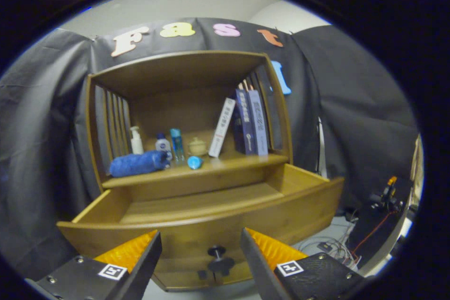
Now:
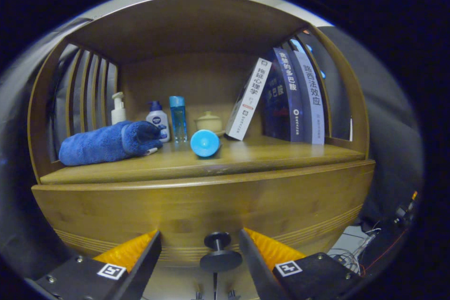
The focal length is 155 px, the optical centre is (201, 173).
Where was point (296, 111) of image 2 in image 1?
[248, 136]
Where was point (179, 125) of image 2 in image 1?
[178, 148]
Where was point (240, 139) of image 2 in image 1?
[216, 156]
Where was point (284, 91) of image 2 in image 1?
[241, 123]
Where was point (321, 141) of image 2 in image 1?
[265, 152]
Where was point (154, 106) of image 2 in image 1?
[160, 136]
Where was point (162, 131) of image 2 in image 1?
[168, 153]
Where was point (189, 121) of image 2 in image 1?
[184, 145]
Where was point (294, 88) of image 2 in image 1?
[247, 120]
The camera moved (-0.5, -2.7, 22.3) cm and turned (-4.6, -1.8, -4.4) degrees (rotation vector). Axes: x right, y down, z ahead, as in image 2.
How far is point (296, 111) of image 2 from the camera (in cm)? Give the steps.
Same point in image 1: (248, 136)
Lens distortion: too large to triangulate
Depth ≈ 24.5 cm
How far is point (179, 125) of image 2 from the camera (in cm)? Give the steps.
Same point in image 1: (178, 148)
Lens distortion: too large to triangulate
Depth ≈ 38.5 cm
